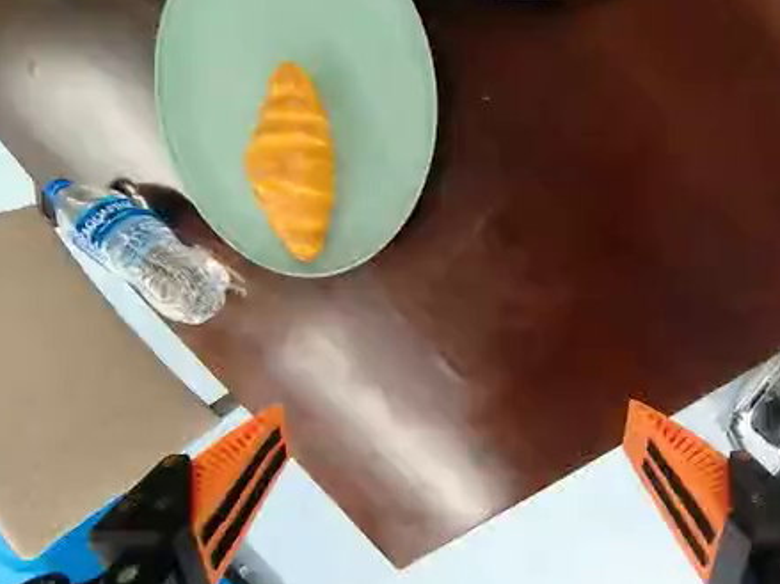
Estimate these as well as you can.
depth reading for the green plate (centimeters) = 30.6
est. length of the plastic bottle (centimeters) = 20.5
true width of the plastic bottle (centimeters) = 6.3
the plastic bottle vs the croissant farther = plastic bottle
